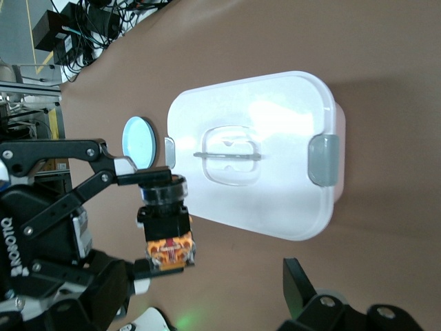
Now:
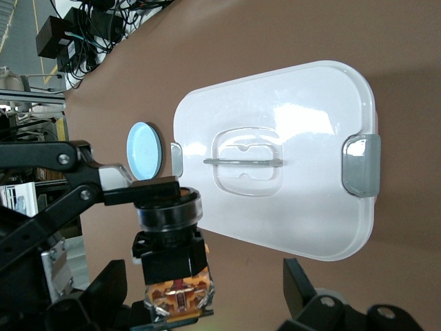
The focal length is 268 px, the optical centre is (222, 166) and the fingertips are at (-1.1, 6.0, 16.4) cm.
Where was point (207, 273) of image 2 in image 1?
[190, 236]
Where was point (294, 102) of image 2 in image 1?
[271, 105]
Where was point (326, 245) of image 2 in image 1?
[292, 227]
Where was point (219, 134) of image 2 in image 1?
[208, 131]
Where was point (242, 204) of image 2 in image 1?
[227, 192]
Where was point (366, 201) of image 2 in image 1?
[326, 189]
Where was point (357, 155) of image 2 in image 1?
[320, 152]
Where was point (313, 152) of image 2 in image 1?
[286, 148]
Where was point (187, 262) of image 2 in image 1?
[176, 227]
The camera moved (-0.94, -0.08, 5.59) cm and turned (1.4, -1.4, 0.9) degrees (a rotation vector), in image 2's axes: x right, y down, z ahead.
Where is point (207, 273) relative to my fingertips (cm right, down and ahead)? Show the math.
In image 1: (190, 236)
Lens distortion: small
With the camera's turn undone = (190, 236) rotated by (-1.4, 1.4, -0.9) degrees = (198, 243)
Parallax in y = 243 - 273 = -30 px
Pixels from centre = 243 - 166 = 77 px
Depth = (focal length * move down - pixels from centre * move ahead) / parallax = (268 * (-0.08) - 77 * 5.59) / (-30) = (-21.44 - 430.43) / (-30) = -451.87 / (-30) = 15.1 cm
Right of the camera = (x - centre x) * depth / focal length = (207 - 222) * 15.1 / 268 = -0.8 cm
Down from the camera = (y - centre y) * depth / focal length = (273 - 166) * 15.1 / 268 = 6.0 cm
From the fingertips = (right, down, depth) - fingertips = (-0.8, 6.0, 15.1) - (-1.1, 6.0, 16.4) = (0.3, 0.0, -1.3) cm
Would the fingertips close on that exact spot? yes
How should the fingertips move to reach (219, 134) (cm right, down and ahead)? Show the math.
In image 1: (208, 131)
Lens distortion: small
With the camera's turn undone = (208, 131) rotated by (-1.4, 1.4, -0.9) degrees = (214, 138)
Parallax in x = 214 - 219 = -5 px, too small to triangulate
Estimated depth: about 40.4 cm
Right of the camera = (x - centre x) * depth / focal length = (219 - 222) * 40.4 / 268 = -0.5 cm
Down from the camera = (y - centre y) * depth / focal length = (134 - 166) * 40.4 / 268 = -4.8 cm
From the fingertips = (right, down, depth) - fingertips = (-0.5, -4.8, 40.4) - (-1.1, 6.0, 16.4) = (0.6, -10.8, 24.0) cm
Would the fingertips close on that exact spot? no
